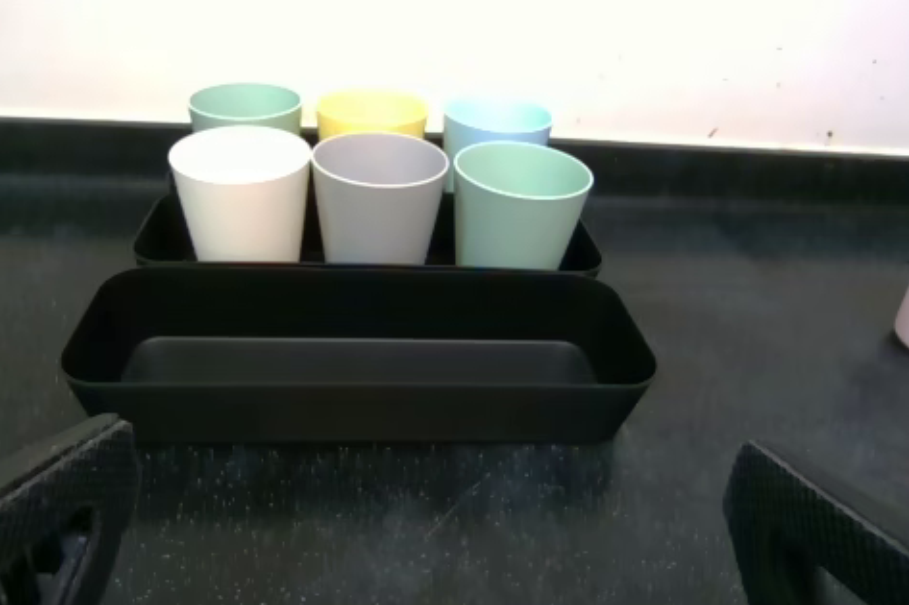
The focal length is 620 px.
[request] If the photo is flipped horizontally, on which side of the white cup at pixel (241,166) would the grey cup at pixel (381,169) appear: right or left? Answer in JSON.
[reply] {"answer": "left"}
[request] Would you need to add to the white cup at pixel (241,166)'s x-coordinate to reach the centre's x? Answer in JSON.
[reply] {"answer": "yes"}
